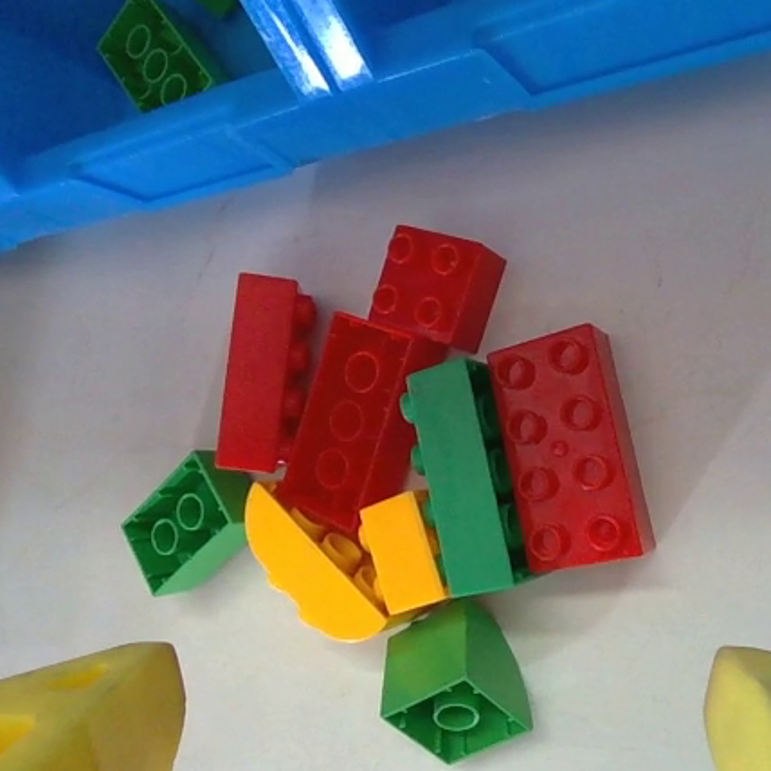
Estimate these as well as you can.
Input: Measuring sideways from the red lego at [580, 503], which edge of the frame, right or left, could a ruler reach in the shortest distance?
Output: right
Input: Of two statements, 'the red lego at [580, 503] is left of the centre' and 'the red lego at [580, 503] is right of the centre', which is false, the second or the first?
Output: the first
